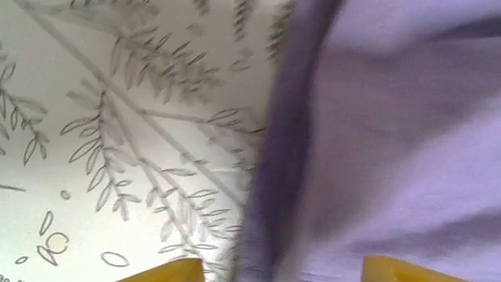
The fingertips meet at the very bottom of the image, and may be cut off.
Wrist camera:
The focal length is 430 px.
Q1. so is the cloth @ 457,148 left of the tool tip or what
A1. Nope

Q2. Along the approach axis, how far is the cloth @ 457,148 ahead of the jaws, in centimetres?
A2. 5 cm

